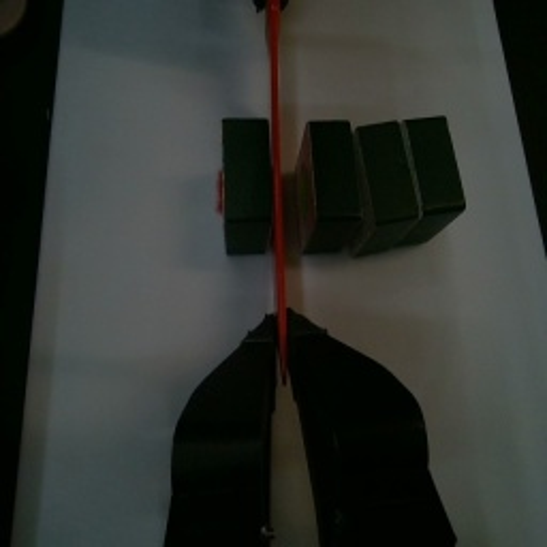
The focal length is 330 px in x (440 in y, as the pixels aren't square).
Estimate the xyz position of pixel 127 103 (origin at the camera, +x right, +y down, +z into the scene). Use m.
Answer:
(-0.078, -0.070, 0.173)

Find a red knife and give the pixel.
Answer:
(278, 214)

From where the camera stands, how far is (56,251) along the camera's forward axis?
15.5 centimetres

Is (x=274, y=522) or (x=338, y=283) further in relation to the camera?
(x=338, y=283)

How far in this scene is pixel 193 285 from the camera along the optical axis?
158mm

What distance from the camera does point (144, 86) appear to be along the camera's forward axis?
0.579 feet

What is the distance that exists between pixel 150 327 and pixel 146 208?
0.148ft

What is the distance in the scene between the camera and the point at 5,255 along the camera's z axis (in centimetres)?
15.3

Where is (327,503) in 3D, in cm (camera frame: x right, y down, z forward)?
(1.6, 5.0, 9.8)

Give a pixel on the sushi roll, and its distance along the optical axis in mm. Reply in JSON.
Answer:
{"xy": [385, 182], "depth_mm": 138}

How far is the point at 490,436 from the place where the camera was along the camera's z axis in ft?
0.514

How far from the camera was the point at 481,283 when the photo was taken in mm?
172

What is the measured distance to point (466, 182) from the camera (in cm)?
18.3

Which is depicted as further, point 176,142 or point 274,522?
point 176,142

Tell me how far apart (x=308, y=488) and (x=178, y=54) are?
0.593ft

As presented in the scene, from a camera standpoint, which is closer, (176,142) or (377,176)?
(377,176)

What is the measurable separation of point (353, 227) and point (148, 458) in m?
0.115

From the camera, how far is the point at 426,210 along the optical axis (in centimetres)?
13.6
